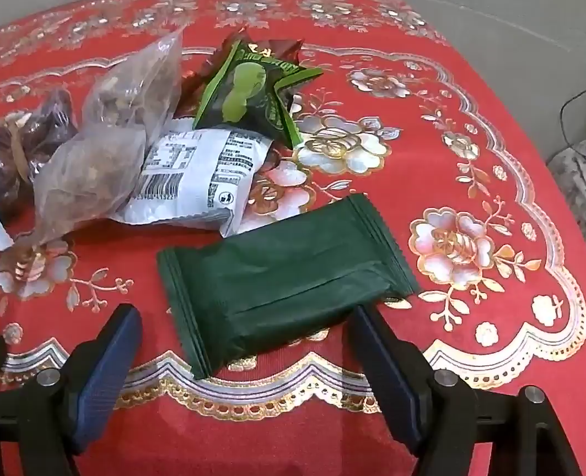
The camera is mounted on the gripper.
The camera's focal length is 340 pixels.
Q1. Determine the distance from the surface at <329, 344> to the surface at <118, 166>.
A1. 10.2 centimeters

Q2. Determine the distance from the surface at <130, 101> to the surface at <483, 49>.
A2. 73.0 centimeters

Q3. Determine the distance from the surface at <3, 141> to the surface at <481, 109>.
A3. 32.5 centimeters

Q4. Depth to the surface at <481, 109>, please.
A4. 23.2 centimeters

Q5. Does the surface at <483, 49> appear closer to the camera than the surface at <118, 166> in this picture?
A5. No

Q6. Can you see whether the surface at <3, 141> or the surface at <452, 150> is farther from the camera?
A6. The surface at <452, 150>

